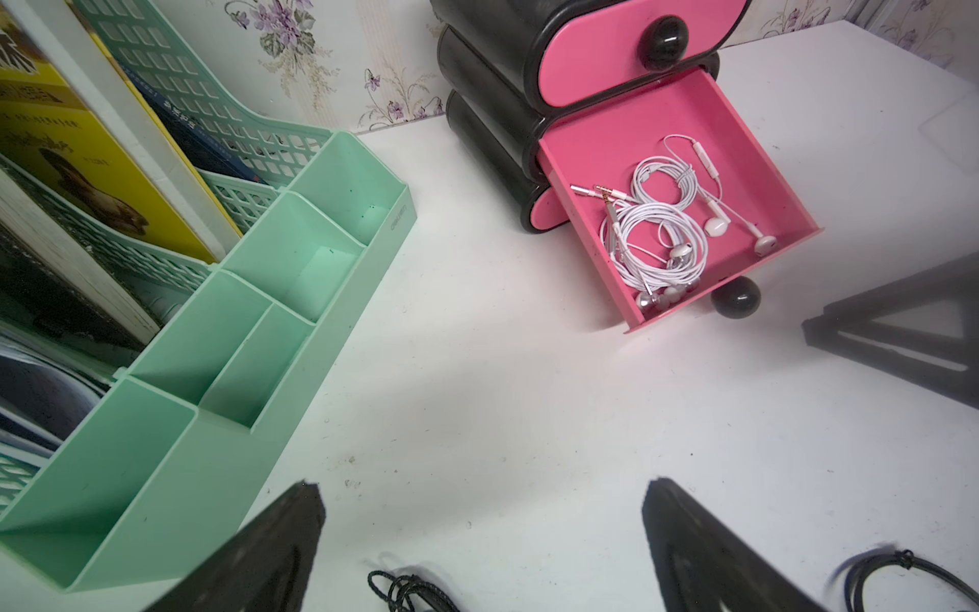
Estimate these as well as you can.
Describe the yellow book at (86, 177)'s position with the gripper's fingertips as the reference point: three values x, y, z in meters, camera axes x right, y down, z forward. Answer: (-0.321, -0.145, 0.182)
